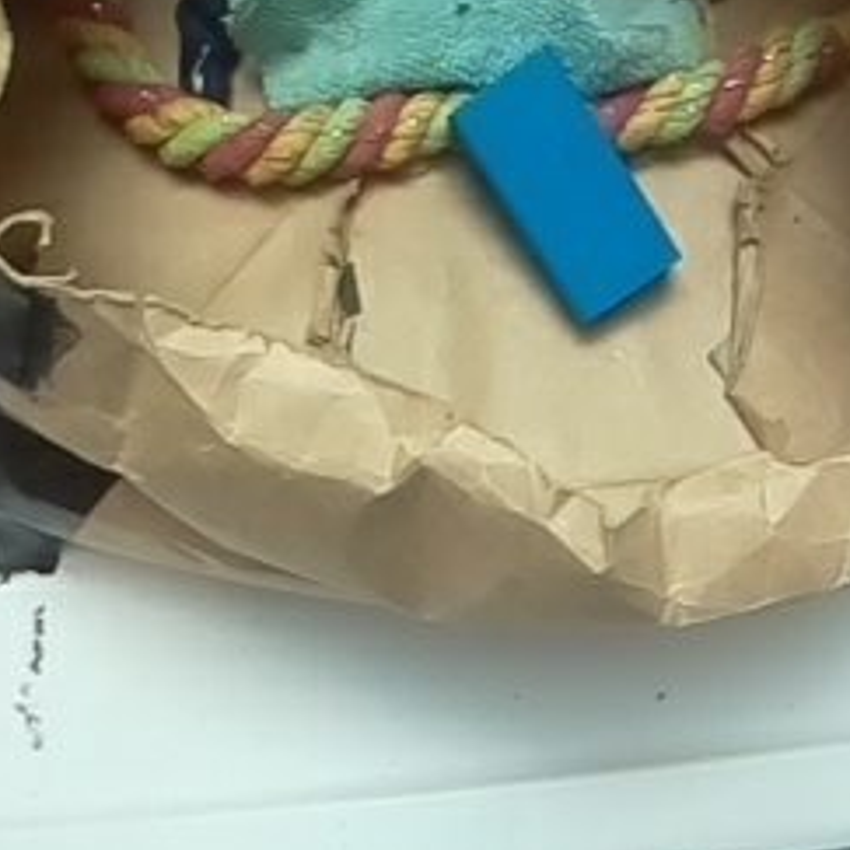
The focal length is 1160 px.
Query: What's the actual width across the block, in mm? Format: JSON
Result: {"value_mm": 32}
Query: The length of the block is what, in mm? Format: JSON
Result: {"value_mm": 64}
